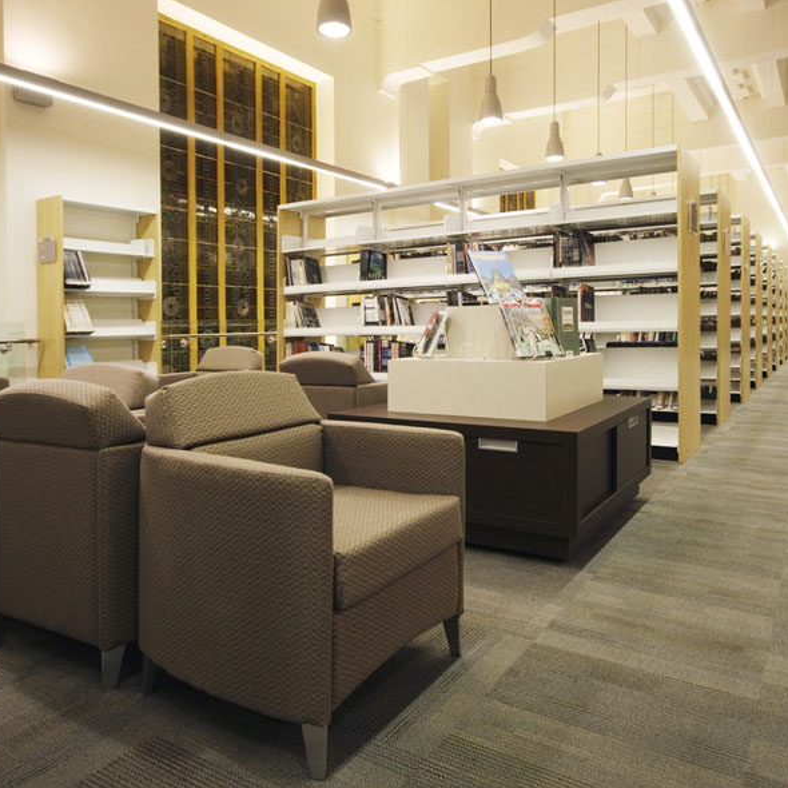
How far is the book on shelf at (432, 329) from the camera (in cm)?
327.5
